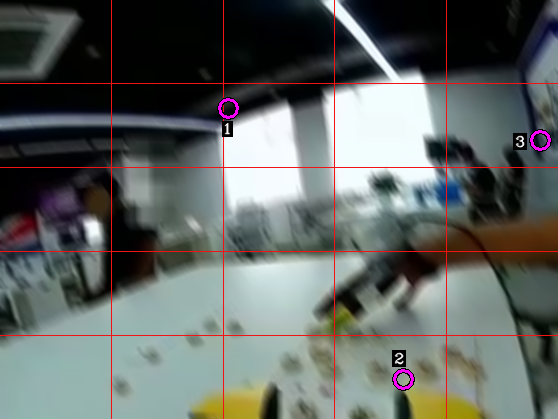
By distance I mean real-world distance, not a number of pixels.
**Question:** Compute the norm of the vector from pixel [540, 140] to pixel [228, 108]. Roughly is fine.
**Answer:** Around 16 feet

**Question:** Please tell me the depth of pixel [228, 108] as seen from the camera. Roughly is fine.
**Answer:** Around 19 feet

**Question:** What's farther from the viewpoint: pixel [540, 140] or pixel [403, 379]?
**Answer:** Pixel [540, 140]

